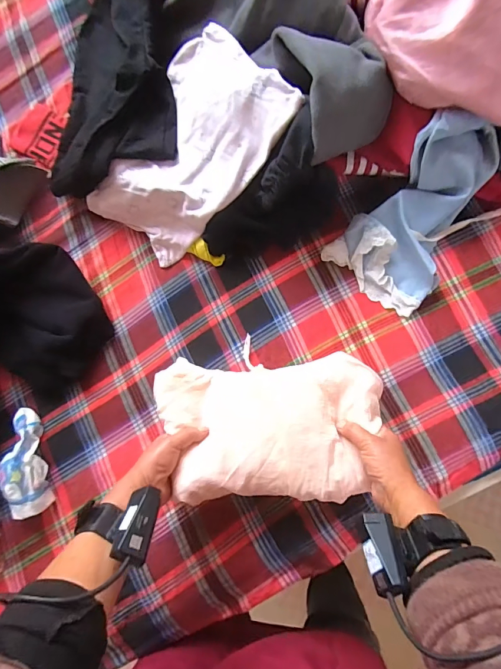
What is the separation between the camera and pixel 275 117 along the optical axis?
20.08 inches

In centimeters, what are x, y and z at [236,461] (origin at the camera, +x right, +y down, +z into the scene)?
(-1.7, 15.8, 48.1)

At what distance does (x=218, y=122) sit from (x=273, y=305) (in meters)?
0.266

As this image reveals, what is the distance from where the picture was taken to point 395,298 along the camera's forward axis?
1.868 feet

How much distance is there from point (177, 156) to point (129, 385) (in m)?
0.343

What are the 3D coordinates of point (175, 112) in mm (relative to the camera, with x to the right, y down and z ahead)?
(-108, -320, 554)

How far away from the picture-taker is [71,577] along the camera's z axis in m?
0.340

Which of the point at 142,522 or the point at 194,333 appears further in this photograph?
the point at 194,333

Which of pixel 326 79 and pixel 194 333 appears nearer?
pixel 326 79

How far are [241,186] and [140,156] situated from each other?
0.159 m

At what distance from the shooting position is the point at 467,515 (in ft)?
3.459

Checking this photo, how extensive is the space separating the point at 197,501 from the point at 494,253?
54.8cm

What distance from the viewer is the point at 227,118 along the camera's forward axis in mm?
525

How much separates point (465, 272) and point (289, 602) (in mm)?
1007

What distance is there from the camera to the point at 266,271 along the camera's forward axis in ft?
1.936

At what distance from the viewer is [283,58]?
50.3 cm

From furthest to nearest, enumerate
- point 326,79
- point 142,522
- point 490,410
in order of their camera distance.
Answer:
point 490,410, point 326,79, point 142,522

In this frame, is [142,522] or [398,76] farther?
[398,76]

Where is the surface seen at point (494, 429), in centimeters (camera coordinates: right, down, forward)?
(33.7, 13.1, 53.0)

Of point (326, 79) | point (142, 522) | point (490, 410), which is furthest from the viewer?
point (490, 410)

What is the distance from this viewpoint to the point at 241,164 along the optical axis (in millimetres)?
533

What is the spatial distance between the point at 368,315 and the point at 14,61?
2.399ft

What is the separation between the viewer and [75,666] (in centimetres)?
30.3
